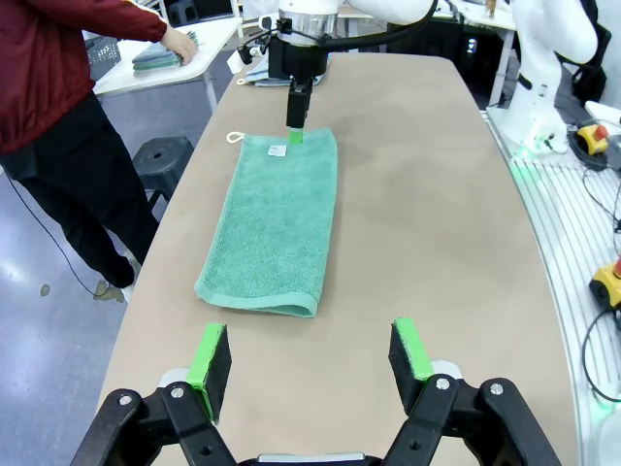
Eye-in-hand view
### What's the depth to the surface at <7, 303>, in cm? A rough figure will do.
150 cm or so.

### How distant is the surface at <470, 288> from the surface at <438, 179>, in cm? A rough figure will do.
I'd say 21 cm.

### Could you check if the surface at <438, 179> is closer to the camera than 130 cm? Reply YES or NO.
YES

